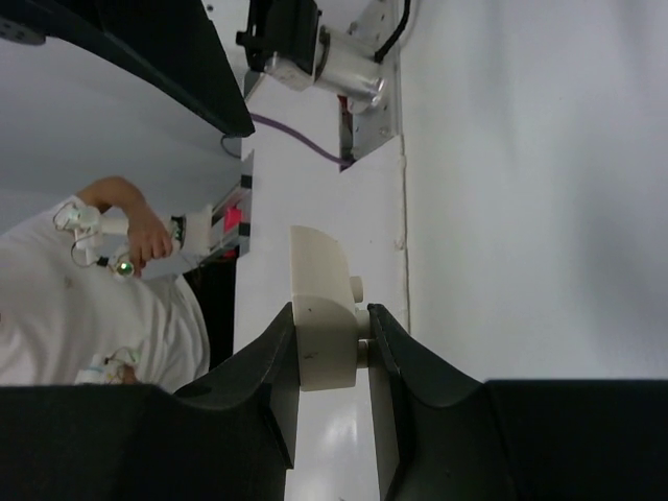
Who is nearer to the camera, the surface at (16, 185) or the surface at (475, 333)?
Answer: the surface at (475, 333)
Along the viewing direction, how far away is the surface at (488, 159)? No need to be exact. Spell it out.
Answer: fourteen inches
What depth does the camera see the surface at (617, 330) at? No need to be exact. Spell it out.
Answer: ten inches
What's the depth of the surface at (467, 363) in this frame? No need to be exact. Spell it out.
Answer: thirteen inches
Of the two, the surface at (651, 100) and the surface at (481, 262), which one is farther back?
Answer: the surface at (481, 262)
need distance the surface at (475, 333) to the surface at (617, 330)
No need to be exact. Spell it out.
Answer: four inches
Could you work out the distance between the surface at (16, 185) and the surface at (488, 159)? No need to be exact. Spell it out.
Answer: eighty-four inches
